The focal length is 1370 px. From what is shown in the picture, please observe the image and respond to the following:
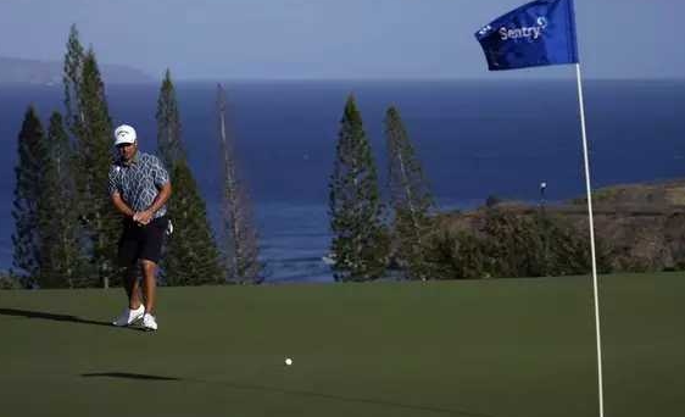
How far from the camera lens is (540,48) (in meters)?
5.86

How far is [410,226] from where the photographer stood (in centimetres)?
4419

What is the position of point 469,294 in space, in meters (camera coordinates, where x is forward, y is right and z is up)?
(10.31, 0.96, -0.65)

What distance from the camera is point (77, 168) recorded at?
138ft

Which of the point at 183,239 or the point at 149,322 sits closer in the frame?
the point at 149,322

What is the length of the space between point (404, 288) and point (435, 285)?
0.26 metres

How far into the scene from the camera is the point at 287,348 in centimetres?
834

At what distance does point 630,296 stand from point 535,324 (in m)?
1.40

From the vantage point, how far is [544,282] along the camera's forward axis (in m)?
10.8

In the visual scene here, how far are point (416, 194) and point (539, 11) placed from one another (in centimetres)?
3790

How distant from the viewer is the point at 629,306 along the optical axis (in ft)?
31.3

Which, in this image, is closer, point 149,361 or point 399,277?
point 149,361

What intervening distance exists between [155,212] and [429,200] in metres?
35.8

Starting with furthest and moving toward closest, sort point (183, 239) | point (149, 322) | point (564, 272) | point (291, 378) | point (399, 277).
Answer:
point (399, 277), point (183, 239), point (564, 272), point (149, 322), point (291, 378)

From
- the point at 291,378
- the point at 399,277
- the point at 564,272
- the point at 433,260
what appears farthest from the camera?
the point at 399,277

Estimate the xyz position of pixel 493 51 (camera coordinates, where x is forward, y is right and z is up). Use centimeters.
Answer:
(597, 66, 68)

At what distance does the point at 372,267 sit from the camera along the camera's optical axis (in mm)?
39286

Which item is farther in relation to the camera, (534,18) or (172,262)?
(172,262)

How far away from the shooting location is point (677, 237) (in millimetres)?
38580

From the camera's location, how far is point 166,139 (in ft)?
152

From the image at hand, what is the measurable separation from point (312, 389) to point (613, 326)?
258 centimetres

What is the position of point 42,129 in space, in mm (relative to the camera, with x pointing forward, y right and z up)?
(44727, -9809, 2567)

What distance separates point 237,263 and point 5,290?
39.5 meters
